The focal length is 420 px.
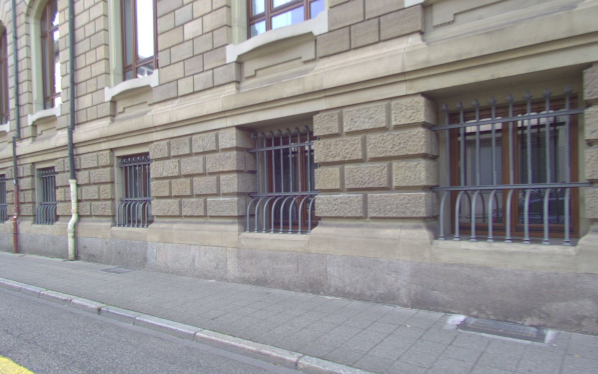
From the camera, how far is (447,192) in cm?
579

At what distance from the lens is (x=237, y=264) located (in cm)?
705

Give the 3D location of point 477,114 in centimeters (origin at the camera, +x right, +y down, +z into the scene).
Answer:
(236, -93, 581)

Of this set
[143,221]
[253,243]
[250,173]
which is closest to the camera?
[253,243]

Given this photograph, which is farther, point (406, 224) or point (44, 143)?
point (44, 143)

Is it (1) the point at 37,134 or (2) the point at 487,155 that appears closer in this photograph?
(2) the point at 487,155

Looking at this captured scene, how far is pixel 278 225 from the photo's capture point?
303 inches

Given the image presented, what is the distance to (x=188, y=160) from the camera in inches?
313

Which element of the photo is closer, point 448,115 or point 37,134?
point 448,115

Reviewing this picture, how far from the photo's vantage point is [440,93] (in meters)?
5.72

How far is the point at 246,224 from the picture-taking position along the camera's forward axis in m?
7.33

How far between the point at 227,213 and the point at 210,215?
0.47 metres

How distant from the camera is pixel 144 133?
28.7 feet

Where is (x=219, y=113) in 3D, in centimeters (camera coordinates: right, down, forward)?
(-141, -126, 741)

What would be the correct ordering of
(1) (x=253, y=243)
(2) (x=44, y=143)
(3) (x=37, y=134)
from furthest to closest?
(3) (x=37, y=134) → (2) (x=44, y=143) → (1) (x=253, y=243)

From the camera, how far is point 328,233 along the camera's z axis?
6.09m

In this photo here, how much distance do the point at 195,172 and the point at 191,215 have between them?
801 millimetres

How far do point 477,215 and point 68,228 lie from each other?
940 centimetres

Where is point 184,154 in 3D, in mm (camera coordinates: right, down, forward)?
(-2230, -615, 8016)

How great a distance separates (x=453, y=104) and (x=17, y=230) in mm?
12819

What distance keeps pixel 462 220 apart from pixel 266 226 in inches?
116

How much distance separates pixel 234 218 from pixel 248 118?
170 cm

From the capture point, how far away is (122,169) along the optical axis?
971 cm
